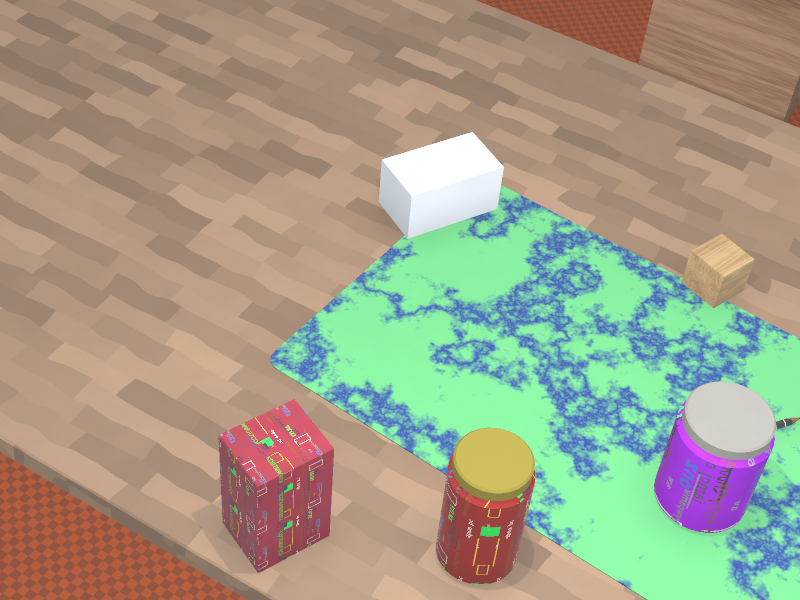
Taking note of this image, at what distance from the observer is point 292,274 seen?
4.792ft

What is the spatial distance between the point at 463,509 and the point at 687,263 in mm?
484

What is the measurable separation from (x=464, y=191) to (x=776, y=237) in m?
0.374

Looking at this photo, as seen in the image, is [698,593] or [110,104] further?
[110,104]

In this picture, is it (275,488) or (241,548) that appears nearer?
(275,488)

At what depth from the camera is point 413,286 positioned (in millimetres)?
1459

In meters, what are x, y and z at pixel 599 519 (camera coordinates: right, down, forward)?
(0.188, 0.207, 1.260)

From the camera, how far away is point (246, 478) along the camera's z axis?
1.116 m

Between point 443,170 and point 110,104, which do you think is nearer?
point 443,170

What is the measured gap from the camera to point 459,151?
4.994 ft

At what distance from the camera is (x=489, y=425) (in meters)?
1.330

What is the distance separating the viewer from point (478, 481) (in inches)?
43.55

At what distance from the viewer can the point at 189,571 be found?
2089mm

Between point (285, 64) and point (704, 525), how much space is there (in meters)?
0.828

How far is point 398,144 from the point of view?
1.629 meters

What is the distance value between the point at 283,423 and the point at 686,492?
1.235 ft

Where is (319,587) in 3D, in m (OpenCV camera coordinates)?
(-0.072, 0.256, 1.189)

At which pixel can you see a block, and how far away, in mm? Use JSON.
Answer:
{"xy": [717, 270], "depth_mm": 1438}
